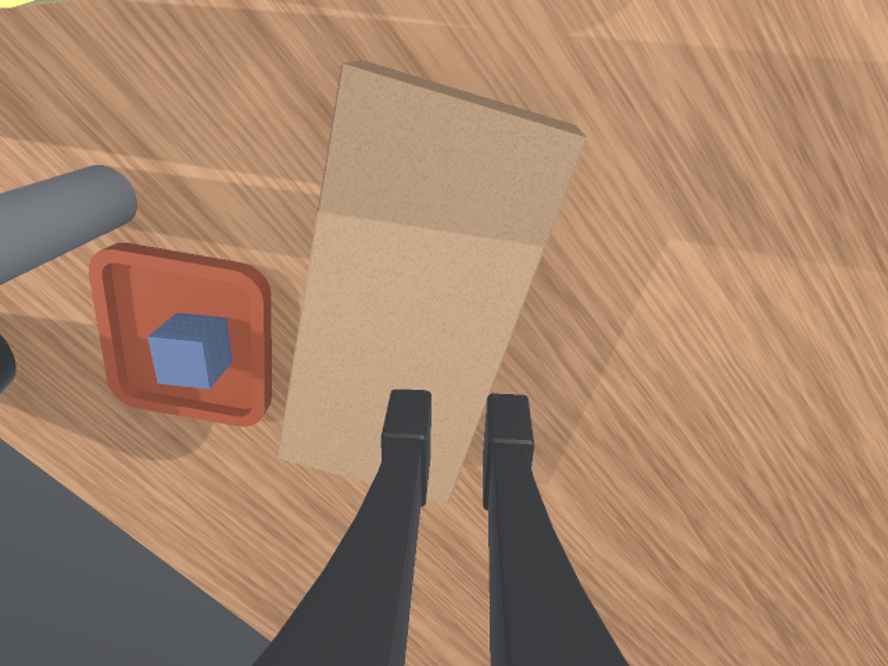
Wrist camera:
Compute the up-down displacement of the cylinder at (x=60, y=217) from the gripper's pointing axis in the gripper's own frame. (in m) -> Roughly 0.004 meters up.
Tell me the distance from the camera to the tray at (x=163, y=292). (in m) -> Depth: 0.282 meters.
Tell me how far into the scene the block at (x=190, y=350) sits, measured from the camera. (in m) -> It's 0.265 meters away.
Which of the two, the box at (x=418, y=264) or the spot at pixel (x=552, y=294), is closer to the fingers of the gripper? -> Looks like the box at (x=418, y=264).
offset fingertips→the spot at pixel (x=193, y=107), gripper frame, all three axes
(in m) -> To get to the spot at pixel (x=193, y=107): 0.120 meters to the left, 0.037 meters up and 0.162 meters forward.
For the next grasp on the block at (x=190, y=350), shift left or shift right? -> left
